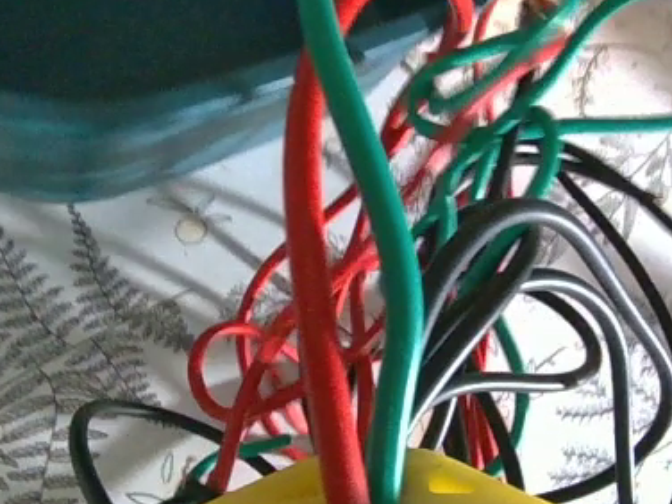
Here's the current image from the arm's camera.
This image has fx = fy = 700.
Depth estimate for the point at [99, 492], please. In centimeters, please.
About 15.5 cm
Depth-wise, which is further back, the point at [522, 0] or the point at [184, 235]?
The point at [522, 0]
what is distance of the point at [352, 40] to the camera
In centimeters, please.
About 14.3 cm
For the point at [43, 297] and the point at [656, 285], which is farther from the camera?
The point at [656, 285]
